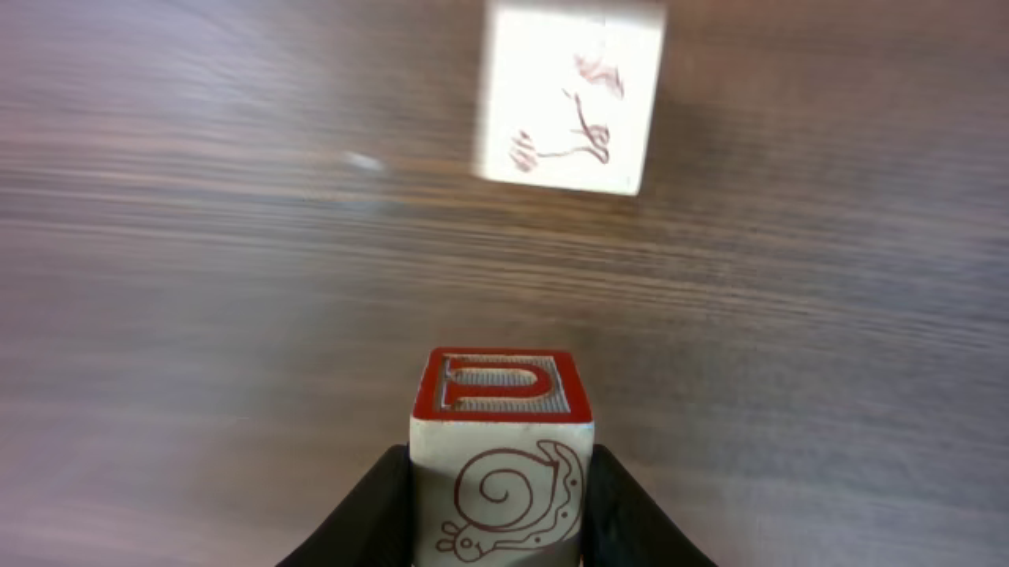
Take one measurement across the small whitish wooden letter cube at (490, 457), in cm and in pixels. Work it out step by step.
Physical size: about 2.9 cm
Opposite edges: (410, 457), (588, 457)
Size in pixels = 588 - 410 = 178 px
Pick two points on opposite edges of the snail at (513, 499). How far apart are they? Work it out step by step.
Physical size: about 2.1 cm
Opposite edges: (458, 510), (583, 486)
Size in pixels = sqrt((583 - 458)^2 + (510 - 486)^2) = 127 px
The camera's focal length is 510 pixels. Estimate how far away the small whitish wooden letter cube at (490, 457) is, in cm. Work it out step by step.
Distance from the camera = focal length * physical size / size in pixels = 510 * 2.9 / 178 = 8.3 cm
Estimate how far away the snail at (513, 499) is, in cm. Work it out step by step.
Distance from the camera = focal length * physical size / size in pixels = 510 * 2.1 / 127 = 8.4 cm
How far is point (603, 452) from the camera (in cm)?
8.7
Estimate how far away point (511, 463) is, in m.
0.083
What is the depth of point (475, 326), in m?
0.174
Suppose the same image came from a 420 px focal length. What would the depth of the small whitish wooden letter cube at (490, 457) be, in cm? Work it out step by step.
Distance from the camera = focal length * physical size / size in pixels = 420 * 2.9 / 178 = 6.8 cm
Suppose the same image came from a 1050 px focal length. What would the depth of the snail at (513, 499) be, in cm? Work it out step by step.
Distance from the camera = focal length * physical size / size in pixels = 1050 * 2.1 / 127 = 17.4 cm
